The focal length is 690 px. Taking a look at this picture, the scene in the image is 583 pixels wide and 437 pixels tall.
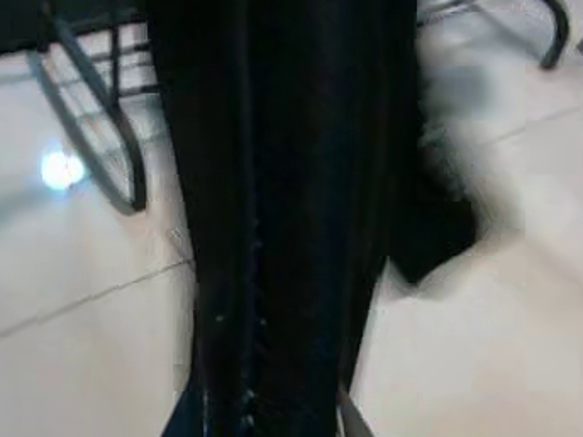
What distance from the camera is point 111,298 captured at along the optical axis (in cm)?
93.8

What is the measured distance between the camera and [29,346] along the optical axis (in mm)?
879

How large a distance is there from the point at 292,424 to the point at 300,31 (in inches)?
1.67

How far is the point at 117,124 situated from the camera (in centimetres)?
102.2

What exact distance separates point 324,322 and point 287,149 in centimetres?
1.9

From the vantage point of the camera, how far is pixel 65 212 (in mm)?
1016

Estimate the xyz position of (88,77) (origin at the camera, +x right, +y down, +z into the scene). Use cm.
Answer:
(-32.2, -22.5, 106.5)

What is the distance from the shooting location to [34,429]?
81.4cm

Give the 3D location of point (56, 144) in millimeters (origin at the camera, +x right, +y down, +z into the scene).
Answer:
(-389, -123, 1100)

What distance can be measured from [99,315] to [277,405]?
35.46 inches

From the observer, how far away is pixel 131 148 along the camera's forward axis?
101.6 cm

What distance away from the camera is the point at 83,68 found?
3.527 feet

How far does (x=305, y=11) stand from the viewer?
0.078m

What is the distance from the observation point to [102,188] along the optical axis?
1052 mm

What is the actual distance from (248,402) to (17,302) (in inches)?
36.78

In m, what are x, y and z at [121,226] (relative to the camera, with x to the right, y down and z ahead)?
(-0.259, 0.011, 1.017)

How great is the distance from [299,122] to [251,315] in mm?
21
